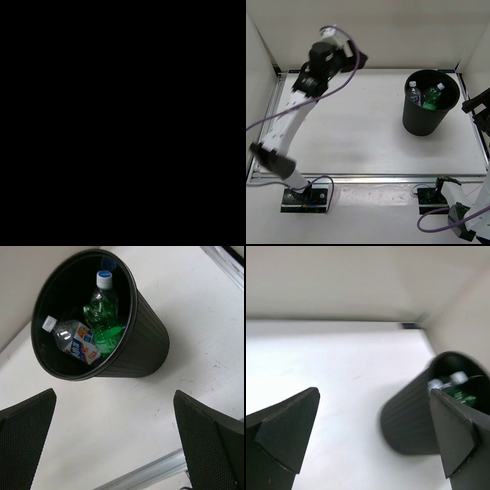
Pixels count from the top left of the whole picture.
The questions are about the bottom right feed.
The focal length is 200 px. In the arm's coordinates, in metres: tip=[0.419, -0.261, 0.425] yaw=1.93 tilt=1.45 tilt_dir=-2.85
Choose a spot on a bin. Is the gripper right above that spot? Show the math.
Bin: at (412, 413)
Where the gripper would land: (291, 457)
Error right in the image ≈ 0.214 m
Error up in the image ≈ 0.086 m
Image right, in the arm's axes = (cos(yaw), sin(yaw)) = (cos(1.93), sin(1.93)) = (-0.352, 0.936)
Image up, in the arm's axes = (-sin(yaw), cos(yaw)) = (-0.936, -0.352)
Move = error right × image right + error up × image up = 0.214 × (-0.352, 0.936) + 0.086 × (-0.936, -0.352) = (-0.156, 0.170) m
Target = tip + move = (0.419, -0.261) + (-0.156, 0.170) = (0.263, -0.091) m
Length of the move = √((-0.156)² + 0.170²) = 0.231 m
Lined up (within 0.02 m)? 0.231 ≥ 0.02, so no
